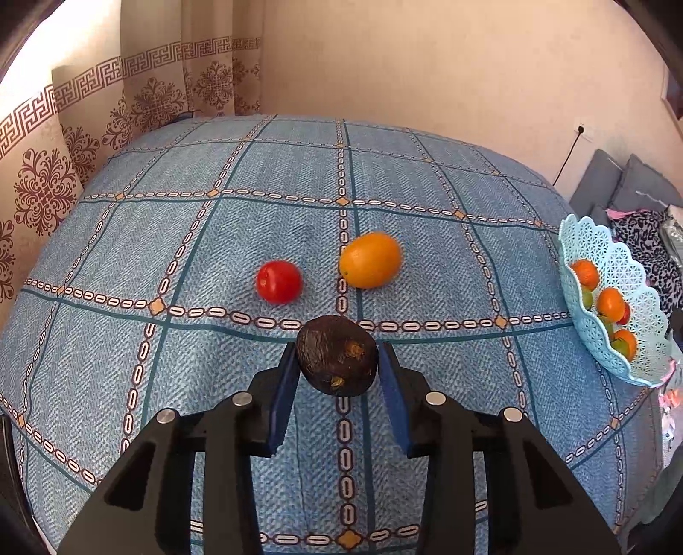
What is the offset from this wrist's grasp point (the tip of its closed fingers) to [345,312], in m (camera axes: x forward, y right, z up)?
(0.039, 0.004, 0.015)

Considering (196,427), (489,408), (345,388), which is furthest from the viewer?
(489,408)

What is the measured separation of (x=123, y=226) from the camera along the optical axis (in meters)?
0.187

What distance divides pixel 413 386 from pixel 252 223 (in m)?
0.178

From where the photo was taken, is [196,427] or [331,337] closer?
[196,427]

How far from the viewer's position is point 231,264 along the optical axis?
178mm

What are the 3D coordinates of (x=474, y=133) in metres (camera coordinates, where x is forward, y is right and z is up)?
(0.909, 0.598, 0.652)

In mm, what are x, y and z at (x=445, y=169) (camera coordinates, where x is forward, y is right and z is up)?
(321, 148, 157)

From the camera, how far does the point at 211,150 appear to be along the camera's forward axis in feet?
0.901

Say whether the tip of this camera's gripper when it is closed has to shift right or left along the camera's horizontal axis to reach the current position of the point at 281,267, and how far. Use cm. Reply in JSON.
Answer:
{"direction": "left", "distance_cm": 3.5}

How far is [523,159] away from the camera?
0.948 m

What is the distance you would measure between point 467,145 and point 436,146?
9.7cm

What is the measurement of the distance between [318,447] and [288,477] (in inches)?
0.92

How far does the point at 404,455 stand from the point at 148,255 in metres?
0.230

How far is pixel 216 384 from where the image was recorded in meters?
0.127

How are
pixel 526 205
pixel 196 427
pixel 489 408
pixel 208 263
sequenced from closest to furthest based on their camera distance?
pixel 196 427
pixel 489 408
pixel 208 263
pixel 526 205

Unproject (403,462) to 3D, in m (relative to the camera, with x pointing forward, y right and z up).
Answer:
(0.114, 0.035, -0.097)

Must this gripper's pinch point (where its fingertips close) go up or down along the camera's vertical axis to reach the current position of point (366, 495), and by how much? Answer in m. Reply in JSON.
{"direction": "down", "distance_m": 0.074}

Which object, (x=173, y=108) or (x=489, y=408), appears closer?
(x=489, y=408)

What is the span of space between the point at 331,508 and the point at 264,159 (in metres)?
0.317

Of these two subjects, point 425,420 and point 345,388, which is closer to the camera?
point 425,420

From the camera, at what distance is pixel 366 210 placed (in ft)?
0.777

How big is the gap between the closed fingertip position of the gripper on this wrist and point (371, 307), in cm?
5.2

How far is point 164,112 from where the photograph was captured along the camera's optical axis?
15.23 inches

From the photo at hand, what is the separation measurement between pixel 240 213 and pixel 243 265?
2.36 inches

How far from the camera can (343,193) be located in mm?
248

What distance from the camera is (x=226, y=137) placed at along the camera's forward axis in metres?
0.305
